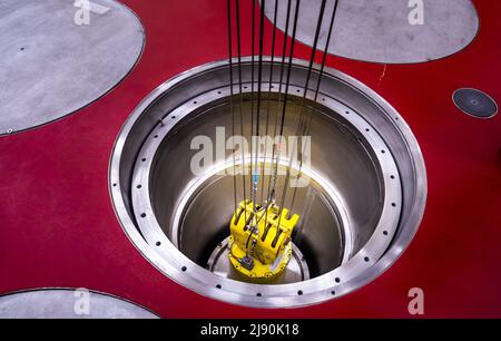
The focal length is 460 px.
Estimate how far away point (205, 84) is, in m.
4.532
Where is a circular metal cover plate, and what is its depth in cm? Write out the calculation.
Location: (474, 103)
Endpoints: (453, 95), (497, 111)
Size in pixels = √((497 - 453)² + (111 - 95)²) = 47 px
Actual size ≈ 41.9 cm
Distance from the camera = focal length × actual size / size in pixels = 460 × 41.9 / 47 = 410.1 cm
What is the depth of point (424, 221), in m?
3.478
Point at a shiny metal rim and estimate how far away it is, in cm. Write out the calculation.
Location: (286, 290)
Endpoints: (124, 227), (420, 218)
Size in pixels = √((420 - 124)² + (227 - 218)²) = 296 px
Actual size ≈ 216.2 cm
Distance from the camera = focal length × actual size / size in pixels = 460 × 216.2 / 296 = 336.0 cm
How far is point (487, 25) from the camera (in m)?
4.868
